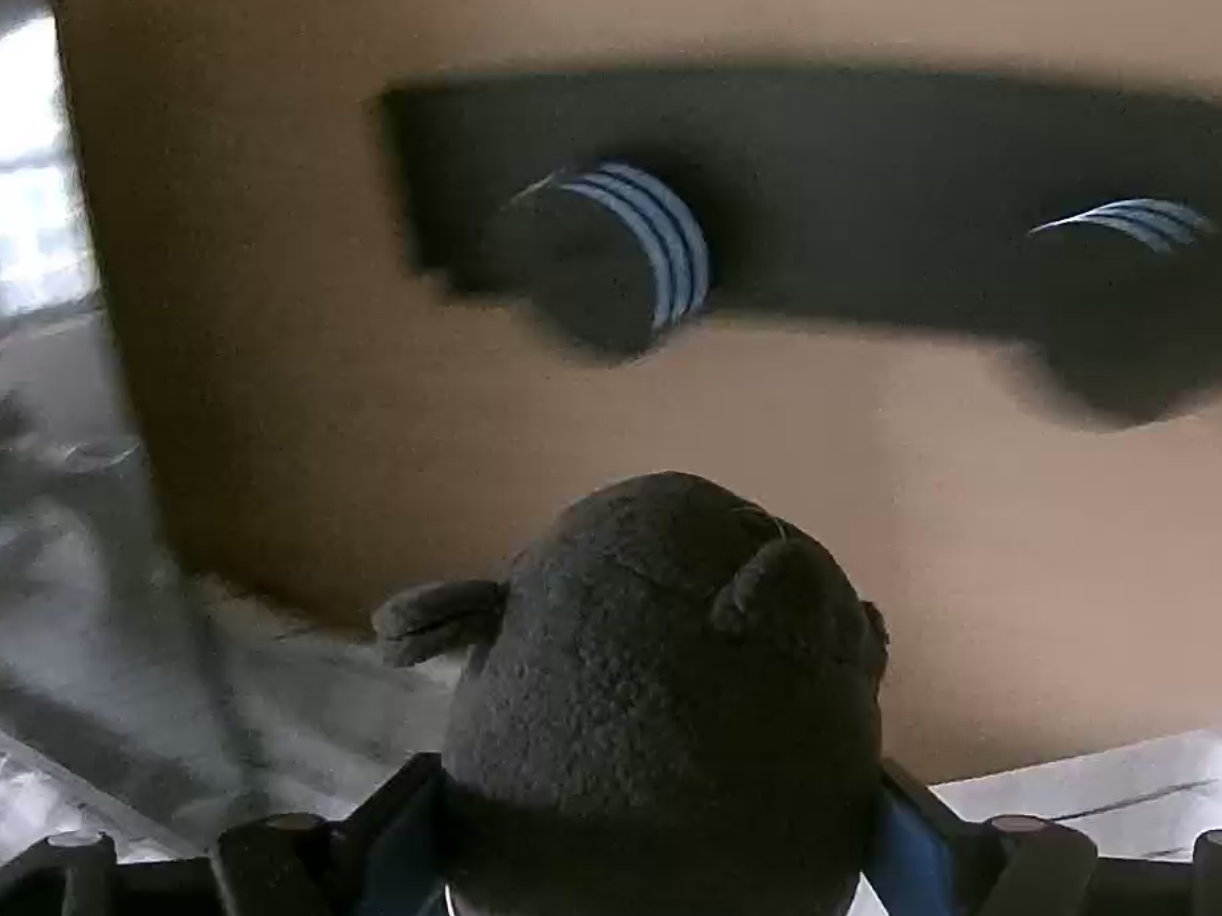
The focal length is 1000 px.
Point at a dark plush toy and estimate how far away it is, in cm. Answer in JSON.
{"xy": [663, 733], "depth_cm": 10.9}
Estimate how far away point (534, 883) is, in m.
0.11
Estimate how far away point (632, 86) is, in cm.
28.6
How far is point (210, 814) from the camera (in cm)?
39.0
